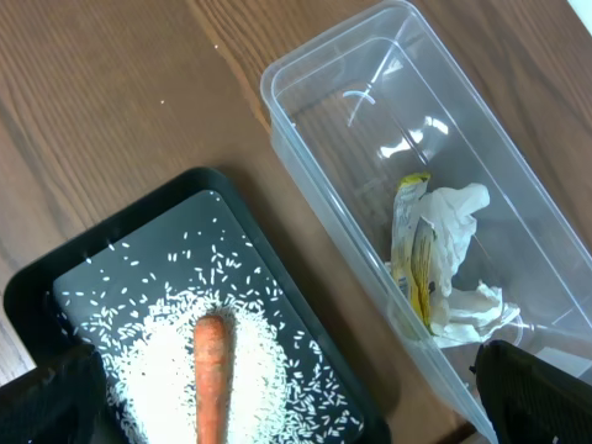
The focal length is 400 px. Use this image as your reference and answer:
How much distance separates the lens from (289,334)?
1.117 feet

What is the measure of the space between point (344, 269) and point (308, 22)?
23.6cm

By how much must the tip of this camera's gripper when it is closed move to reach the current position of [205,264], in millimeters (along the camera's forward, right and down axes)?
(243, -74, 2)

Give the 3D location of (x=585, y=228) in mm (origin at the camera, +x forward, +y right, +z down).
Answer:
(394, 283, 7)

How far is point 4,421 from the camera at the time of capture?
65 mm

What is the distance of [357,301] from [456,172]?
0.464 feet

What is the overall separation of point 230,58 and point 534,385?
0.361 meters

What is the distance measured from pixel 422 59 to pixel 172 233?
0.800ft

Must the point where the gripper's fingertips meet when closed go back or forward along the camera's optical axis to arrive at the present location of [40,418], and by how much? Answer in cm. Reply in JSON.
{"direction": "back", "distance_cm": 2.1}

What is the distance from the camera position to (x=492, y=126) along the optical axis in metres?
0.287

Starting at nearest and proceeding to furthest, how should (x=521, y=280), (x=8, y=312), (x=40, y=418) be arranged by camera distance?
(x=40, y=418) < (x=8, y=312) < (x=521, y=280)

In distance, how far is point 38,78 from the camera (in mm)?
342

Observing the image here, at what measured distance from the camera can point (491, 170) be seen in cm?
31.2

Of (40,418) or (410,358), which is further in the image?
(410,358)

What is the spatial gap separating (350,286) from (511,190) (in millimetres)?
149

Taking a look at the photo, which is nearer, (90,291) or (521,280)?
(90,291)

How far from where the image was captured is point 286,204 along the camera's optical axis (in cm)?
35.7

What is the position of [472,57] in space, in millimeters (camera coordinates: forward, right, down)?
(403, 177, -165)

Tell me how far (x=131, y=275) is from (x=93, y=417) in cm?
25.3

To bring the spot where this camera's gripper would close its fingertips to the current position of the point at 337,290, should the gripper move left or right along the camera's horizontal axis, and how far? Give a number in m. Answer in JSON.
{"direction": "right", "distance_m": 0.039}

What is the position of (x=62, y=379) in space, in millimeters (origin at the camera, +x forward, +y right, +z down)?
(81, -48, 32)

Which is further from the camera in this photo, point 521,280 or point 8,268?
point 521,280

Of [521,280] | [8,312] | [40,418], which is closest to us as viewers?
[40,418]

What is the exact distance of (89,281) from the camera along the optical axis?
1.063 ft

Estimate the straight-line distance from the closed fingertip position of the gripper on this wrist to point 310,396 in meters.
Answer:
0.267

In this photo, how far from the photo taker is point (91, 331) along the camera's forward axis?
1.049 ft

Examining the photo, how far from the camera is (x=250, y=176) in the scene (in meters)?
0.356
